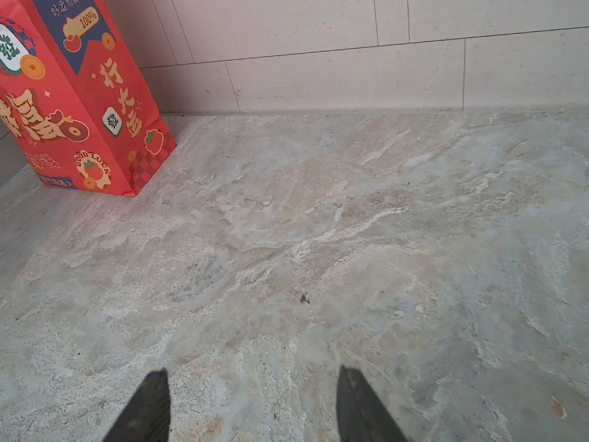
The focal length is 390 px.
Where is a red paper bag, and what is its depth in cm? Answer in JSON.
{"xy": [37, 42], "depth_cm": 42.8}
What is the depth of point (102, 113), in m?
0.49
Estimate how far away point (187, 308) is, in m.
0.37
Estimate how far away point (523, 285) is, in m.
0.29
